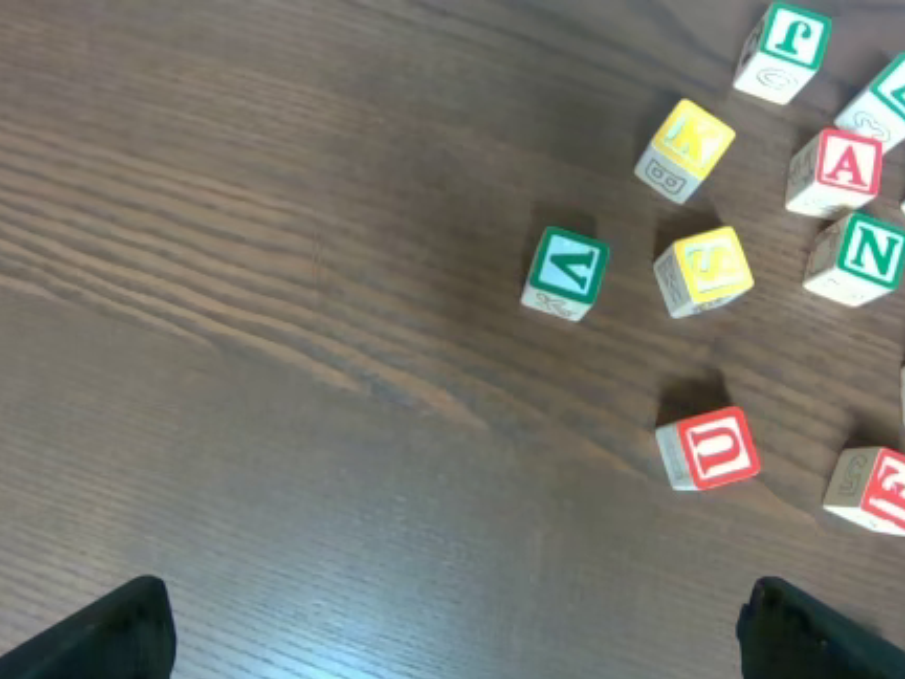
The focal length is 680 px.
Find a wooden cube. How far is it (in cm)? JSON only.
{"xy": [709, 453], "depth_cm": 29.0}
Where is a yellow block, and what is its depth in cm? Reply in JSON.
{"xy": [694, 137], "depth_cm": 31.2}
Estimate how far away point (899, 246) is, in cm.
30.6
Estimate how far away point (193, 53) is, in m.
0.347
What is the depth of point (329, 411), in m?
0.320
